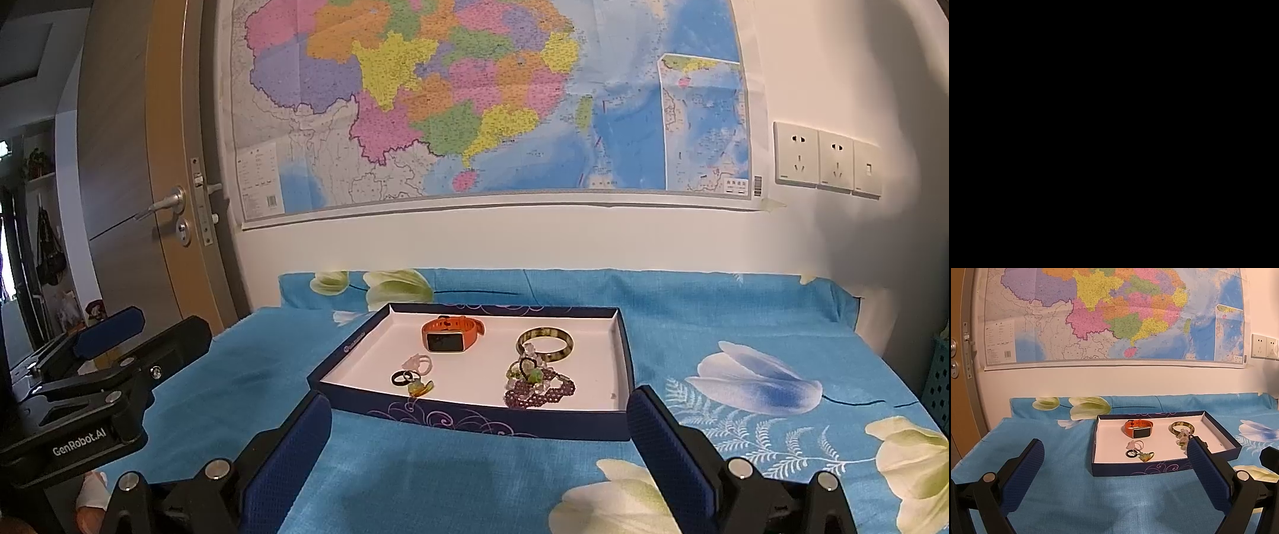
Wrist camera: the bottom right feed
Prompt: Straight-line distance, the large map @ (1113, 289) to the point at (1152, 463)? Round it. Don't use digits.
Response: Forty-five centimetres.

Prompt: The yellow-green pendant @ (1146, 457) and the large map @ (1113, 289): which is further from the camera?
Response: The large map.

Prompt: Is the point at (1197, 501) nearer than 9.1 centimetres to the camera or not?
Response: No.

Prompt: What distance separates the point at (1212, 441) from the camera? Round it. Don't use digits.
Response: Thirty-seven centimetres.

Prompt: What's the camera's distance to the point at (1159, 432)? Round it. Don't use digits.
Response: Forty-two centimetres.

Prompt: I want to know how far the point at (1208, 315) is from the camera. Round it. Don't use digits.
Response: Forty-five centimetres.

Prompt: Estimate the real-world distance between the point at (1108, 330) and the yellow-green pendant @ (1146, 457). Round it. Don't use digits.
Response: Thirty-five centimetres.

